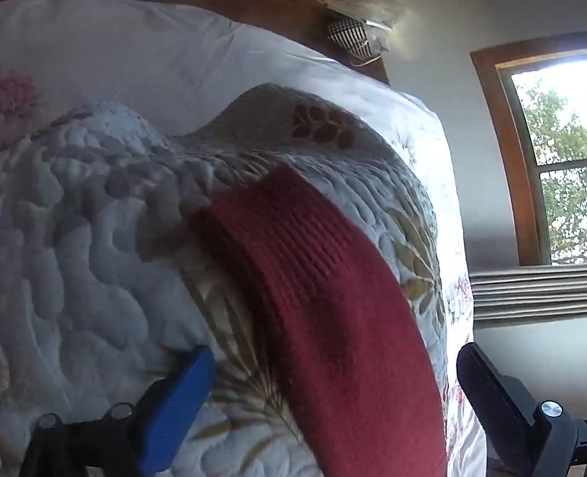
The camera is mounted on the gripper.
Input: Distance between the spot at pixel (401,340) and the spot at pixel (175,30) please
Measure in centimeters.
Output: 47.7
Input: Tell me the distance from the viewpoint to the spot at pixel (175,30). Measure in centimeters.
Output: 34.8
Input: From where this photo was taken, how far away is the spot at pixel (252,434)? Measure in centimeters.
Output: 10.5
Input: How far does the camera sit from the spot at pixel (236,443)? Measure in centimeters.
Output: 10.0
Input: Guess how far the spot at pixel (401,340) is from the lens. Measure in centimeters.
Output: 17.5
